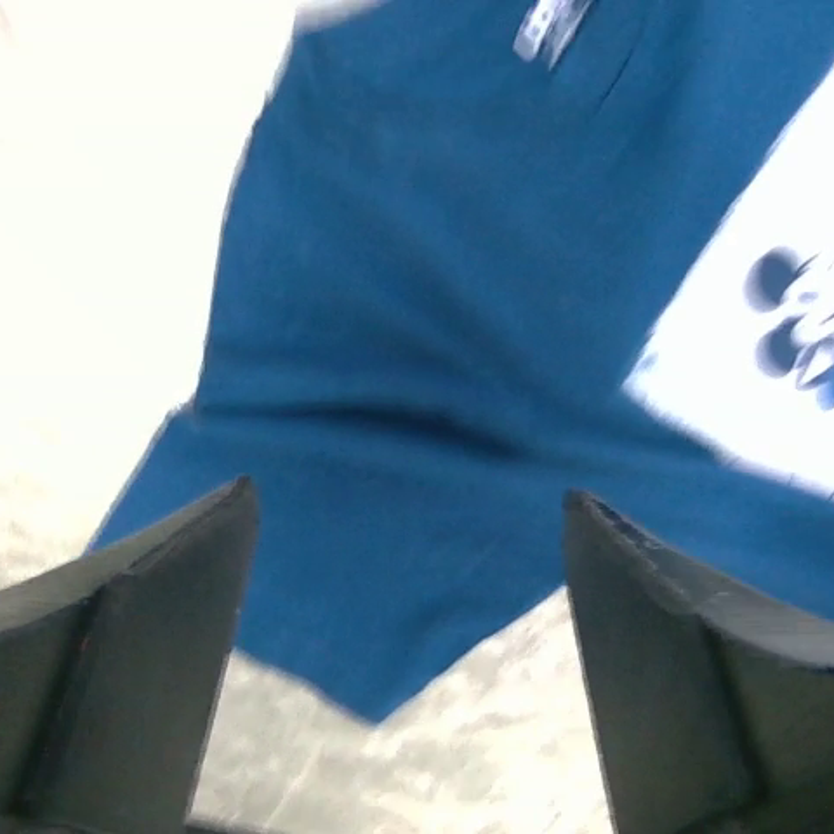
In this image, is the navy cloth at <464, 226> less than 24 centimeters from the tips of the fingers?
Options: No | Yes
Yes
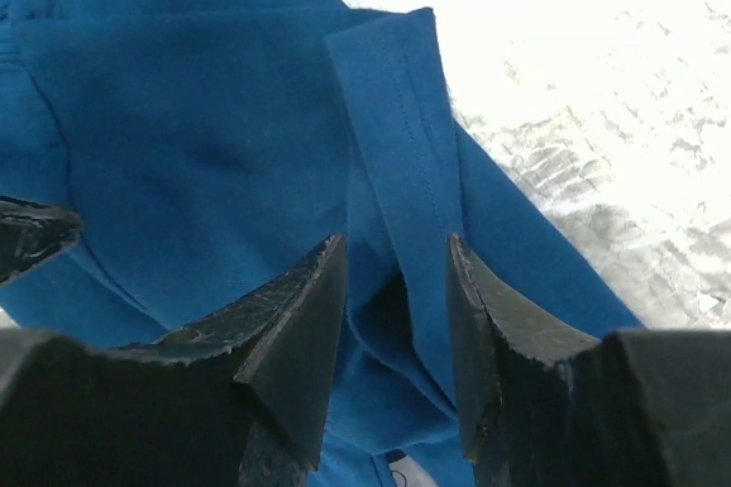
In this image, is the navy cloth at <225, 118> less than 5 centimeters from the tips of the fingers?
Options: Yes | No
No
